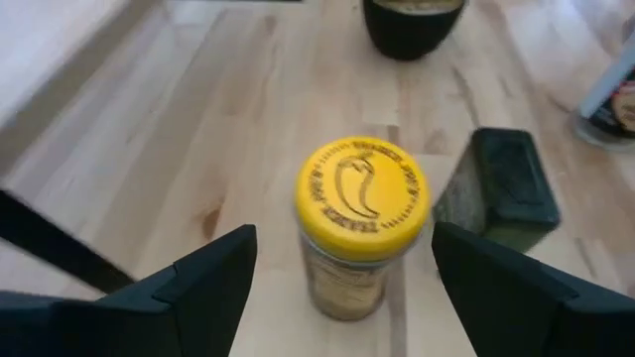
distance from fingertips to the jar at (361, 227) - 0.7 cm.
